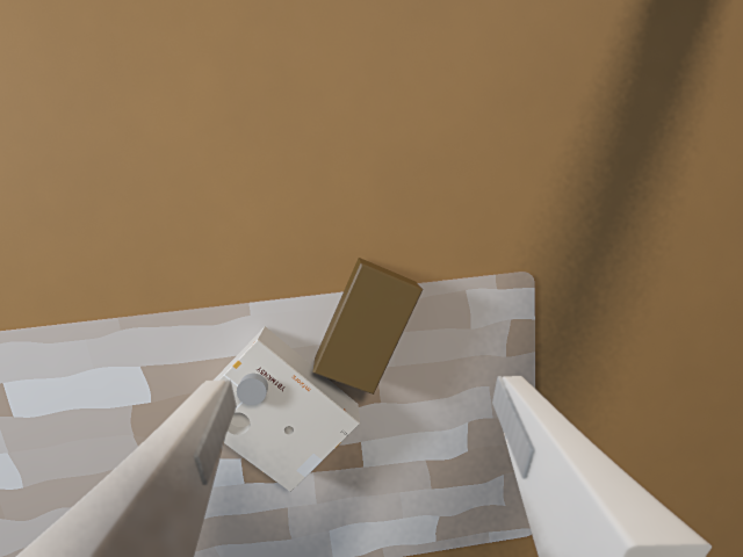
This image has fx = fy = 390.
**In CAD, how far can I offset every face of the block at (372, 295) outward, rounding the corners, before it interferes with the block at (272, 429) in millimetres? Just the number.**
6

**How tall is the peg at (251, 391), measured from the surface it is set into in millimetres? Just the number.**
7

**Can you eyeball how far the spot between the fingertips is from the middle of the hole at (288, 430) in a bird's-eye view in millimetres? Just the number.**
95

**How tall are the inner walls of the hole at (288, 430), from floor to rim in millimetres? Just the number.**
5

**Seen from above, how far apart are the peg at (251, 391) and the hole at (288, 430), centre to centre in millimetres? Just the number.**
35

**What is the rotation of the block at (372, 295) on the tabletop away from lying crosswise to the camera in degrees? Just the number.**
66

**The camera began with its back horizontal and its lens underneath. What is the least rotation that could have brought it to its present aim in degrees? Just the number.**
13

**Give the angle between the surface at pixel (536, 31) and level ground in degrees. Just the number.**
0

